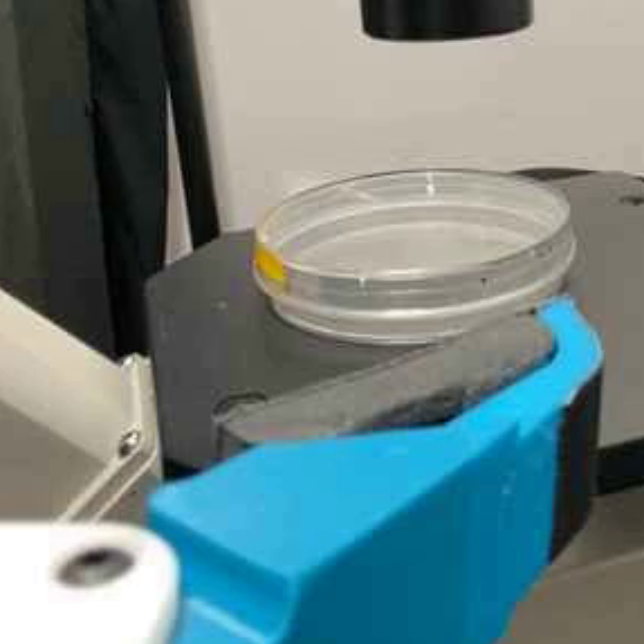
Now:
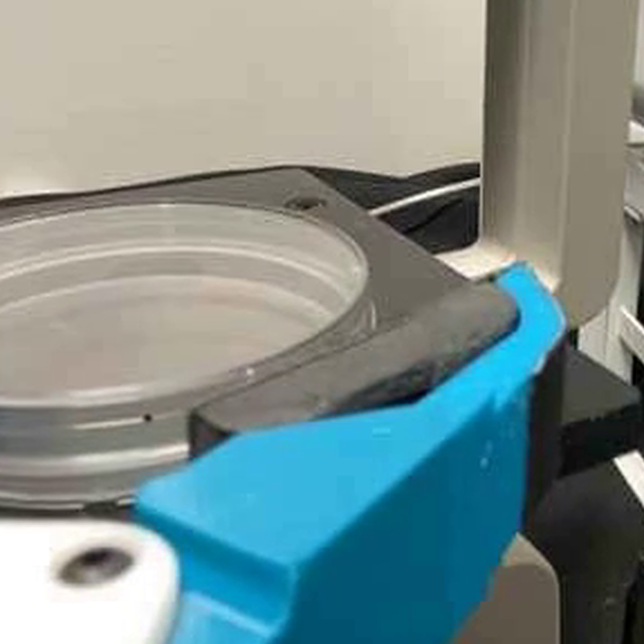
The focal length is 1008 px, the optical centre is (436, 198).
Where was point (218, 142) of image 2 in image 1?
[485, 155]
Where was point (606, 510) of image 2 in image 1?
out of view
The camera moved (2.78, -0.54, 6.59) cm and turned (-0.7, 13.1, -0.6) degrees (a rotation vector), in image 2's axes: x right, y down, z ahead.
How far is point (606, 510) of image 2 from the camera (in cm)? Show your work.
In image 1: out of view, so can't triangulate
Depth ~ 50.5 cm
